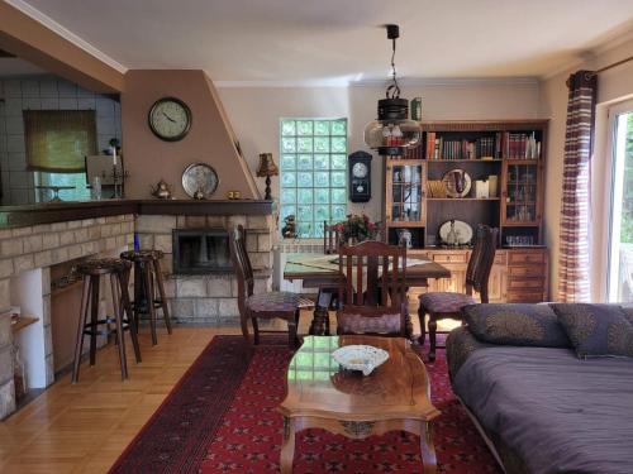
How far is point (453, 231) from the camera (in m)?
5.297
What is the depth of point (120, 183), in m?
4.859
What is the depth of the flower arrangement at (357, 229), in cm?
373.2
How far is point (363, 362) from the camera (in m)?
2.137
